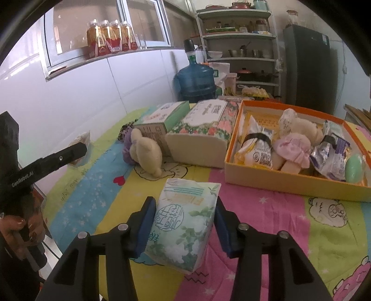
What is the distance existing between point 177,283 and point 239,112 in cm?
27.9

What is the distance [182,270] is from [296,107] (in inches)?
14.57

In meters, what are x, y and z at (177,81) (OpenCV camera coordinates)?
(-0.049, -0.587, 0.930)

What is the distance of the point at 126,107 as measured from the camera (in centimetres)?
53.8

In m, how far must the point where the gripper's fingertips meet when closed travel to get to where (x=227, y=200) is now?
0.056

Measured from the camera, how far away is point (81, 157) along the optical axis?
0.147m

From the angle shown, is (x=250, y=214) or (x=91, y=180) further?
(x=91, y=180)

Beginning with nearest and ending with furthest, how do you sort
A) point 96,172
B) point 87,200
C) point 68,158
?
point 68,158 < point 87,200 < point 96,172

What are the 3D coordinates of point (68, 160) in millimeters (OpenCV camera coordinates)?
(-139, -1, 130)

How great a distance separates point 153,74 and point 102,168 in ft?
2.118

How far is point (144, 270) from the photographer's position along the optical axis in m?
0.109

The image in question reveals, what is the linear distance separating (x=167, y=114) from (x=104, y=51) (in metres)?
0.465

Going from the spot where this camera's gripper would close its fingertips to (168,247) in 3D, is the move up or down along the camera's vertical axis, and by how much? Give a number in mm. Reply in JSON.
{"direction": "down", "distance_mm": 26}

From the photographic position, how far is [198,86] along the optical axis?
2.906 feet

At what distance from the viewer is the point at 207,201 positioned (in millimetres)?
105

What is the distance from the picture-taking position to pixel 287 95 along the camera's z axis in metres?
1.523

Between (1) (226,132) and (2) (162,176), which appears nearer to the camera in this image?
(1) (226,132)

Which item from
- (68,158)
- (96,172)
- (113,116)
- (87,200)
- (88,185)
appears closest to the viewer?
(68,158)

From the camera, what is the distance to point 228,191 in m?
0.164

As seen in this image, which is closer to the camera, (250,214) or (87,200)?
(250,214)

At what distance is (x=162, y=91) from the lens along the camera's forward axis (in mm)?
776

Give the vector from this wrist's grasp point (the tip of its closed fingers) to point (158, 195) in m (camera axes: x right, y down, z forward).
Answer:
(-0.035, 0.008, 0.055)

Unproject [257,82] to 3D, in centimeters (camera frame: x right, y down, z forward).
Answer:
(99.3, -106.3, 150.0)

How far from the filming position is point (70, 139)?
12.79 inches

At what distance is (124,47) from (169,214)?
679mm

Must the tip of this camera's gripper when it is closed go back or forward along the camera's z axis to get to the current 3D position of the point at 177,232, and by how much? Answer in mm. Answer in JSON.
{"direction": "back", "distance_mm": 35}

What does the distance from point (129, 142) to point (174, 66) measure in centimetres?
93.2
